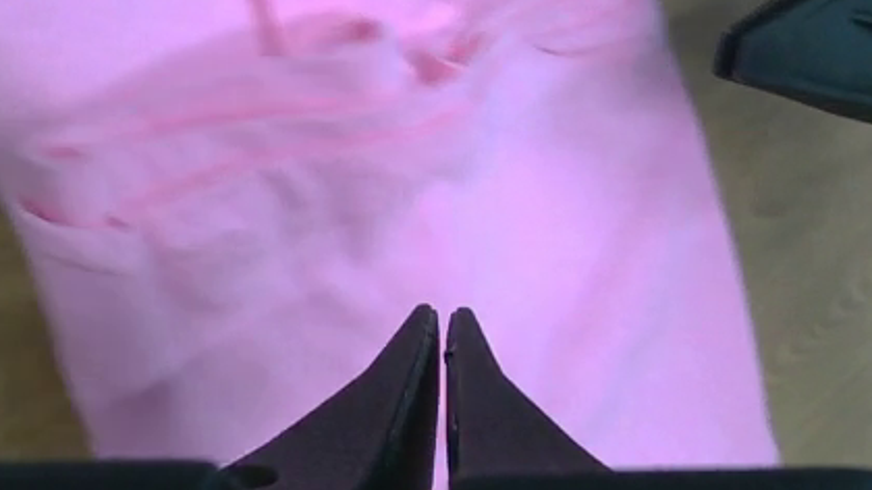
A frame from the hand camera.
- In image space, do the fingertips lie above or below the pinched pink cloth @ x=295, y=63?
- In the photo, the fingertips are below the pinched pink cloth @ x=295, y=63.
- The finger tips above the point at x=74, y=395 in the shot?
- Yes.
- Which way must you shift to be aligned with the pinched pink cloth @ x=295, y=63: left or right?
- I'd say left.
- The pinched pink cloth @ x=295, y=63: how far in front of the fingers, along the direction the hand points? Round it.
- 8 cm in the pointing direction.
